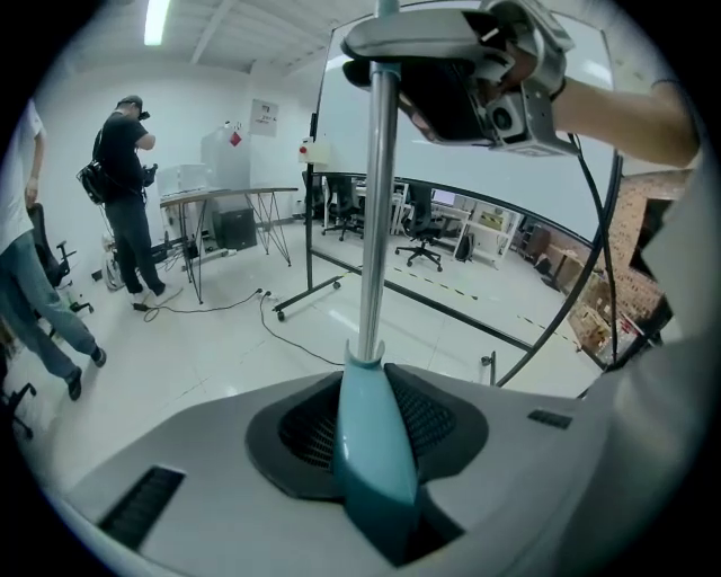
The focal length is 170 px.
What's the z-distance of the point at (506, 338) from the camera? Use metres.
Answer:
~0.52 m
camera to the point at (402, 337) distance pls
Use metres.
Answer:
~1.00 m
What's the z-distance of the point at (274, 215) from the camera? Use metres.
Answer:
~2.75 m
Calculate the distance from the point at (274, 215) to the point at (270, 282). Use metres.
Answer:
~2.07 m
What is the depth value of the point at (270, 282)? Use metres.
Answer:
~1.32 m
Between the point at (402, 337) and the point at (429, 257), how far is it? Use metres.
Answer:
~1.34 m
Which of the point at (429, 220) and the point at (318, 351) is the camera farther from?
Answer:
the point at (429, 220)
